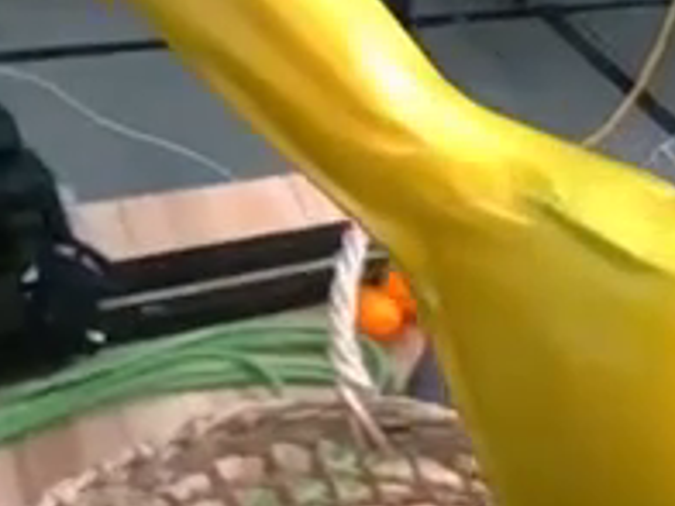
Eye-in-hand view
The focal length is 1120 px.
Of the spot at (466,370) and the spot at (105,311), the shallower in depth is the spot at (466,370).
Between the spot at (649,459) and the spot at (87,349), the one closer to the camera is the spot at (649,459).
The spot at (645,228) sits 7.7cm from the camera.
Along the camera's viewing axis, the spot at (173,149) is 265.0cm out.
